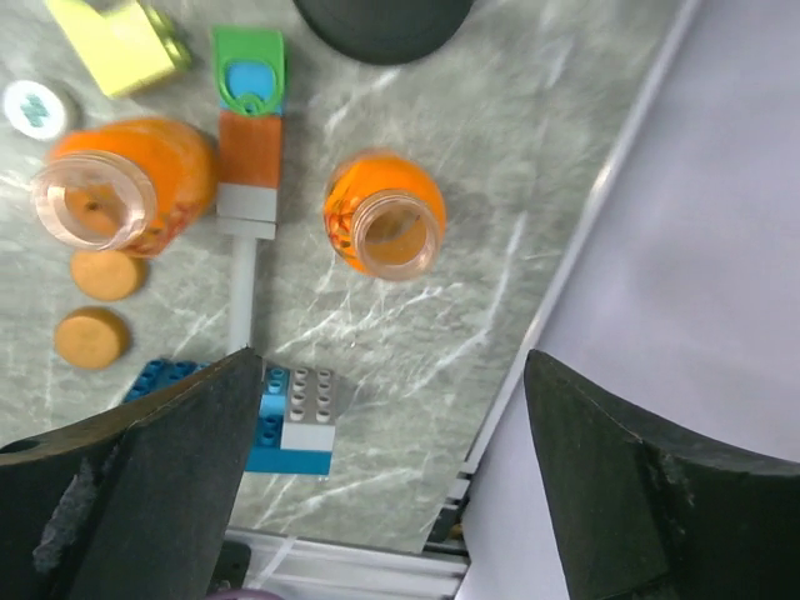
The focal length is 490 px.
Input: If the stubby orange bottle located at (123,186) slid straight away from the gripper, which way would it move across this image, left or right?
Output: Left.
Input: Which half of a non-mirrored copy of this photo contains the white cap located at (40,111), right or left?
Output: Left.
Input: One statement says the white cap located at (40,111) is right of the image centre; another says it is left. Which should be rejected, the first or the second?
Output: The first.
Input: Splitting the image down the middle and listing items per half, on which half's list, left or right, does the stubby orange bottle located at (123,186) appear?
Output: Left.
